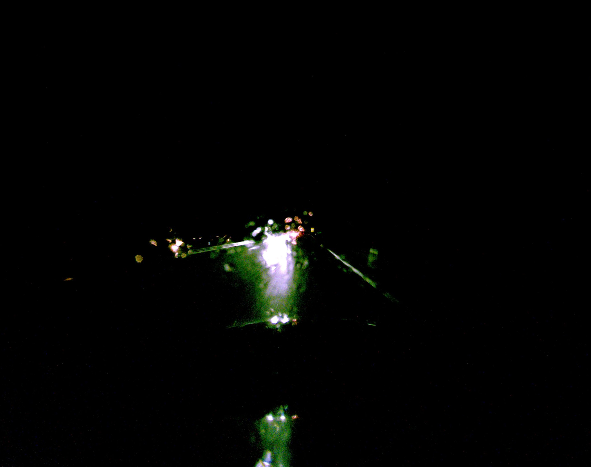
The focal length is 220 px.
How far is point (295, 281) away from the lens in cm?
691

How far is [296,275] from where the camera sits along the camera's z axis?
7829mm

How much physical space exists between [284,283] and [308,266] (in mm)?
3226

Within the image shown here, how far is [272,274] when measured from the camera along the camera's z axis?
27.5 feet

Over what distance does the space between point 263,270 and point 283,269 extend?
864 millimetres

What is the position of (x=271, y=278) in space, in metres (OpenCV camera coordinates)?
(-0.94, 1.53, 7.35)

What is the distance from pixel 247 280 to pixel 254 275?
81 centimetres

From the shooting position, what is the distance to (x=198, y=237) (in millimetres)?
12059

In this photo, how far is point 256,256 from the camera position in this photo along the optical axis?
47.8ft

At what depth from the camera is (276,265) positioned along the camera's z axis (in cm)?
1029

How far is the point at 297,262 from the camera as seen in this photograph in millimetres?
11179

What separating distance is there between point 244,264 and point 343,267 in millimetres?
4896

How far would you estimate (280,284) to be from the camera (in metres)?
6.61

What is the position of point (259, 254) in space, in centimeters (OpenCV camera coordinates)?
(-291, 159, 1609)

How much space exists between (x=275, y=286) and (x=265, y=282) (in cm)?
55

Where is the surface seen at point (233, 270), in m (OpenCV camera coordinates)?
(-2.77, 1.56, 9.23)

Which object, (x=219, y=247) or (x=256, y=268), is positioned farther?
(x=219, y=247)

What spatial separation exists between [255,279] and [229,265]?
3.88 m

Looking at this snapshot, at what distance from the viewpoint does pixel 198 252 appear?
12.2 meters
